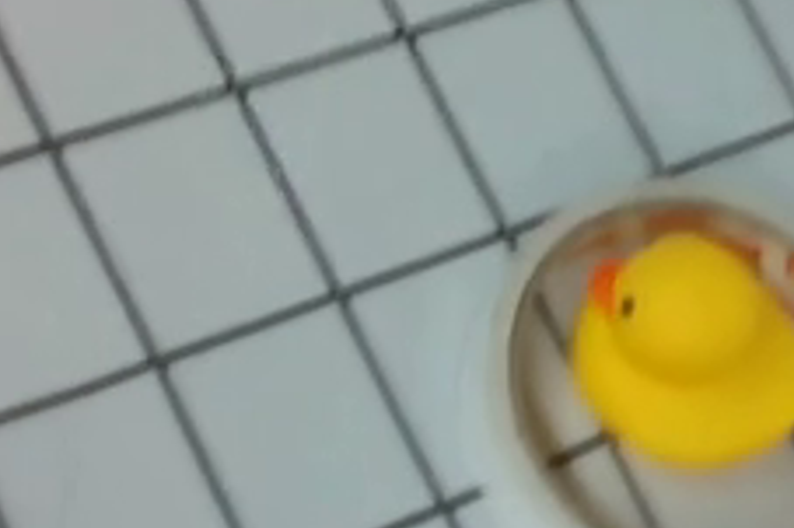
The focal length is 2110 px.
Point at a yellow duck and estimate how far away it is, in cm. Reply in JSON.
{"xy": [694, 365], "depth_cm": 40.9}
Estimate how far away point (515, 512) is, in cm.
42.3
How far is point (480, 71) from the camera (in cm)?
44.9
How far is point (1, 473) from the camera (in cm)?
39.3
